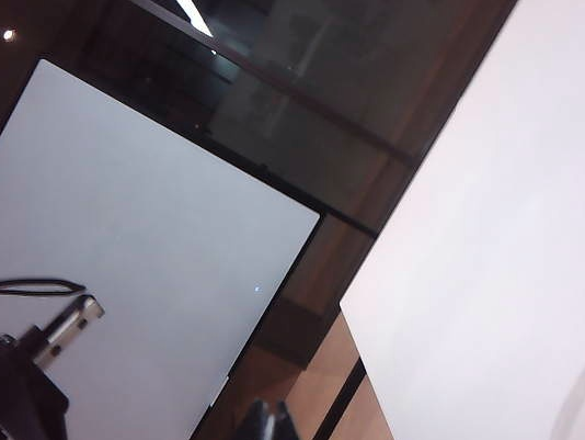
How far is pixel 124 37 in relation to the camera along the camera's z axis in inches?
95.78

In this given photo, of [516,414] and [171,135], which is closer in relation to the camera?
[516,414]

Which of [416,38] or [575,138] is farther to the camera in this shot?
[416,38]

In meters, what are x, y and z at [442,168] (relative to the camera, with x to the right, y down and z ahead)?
(0.201, -0.069, 0.662)

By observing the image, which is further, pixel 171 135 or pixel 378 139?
pixel 378 139

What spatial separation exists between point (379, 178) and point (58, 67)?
1.73 metres

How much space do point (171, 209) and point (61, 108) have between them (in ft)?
1.22

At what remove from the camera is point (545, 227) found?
1.341 feet

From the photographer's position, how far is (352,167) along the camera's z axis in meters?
2.61

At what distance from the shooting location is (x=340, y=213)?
1.50 m

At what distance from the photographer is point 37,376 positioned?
288 mm

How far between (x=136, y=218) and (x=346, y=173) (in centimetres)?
145.6

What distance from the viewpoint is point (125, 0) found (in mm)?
2387

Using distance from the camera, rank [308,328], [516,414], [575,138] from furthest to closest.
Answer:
[308,328], [575,138], [516,414]

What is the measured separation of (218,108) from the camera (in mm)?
2502

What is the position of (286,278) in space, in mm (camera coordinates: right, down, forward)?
(-17, 168, 1444)

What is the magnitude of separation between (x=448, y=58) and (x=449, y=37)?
0.10 meters

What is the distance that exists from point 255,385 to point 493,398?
8.226 feet

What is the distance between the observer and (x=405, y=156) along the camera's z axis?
262.7cm

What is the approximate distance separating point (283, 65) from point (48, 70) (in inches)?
54.18

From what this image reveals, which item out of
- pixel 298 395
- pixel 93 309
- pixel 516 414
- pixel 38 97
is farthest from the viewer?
pixel 298 395

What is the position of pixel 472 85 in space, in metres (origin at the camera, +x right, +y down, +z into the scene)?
(0.257, -0.193, 0.700)

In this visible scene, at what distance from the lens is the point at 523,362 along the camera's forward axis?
362 mm
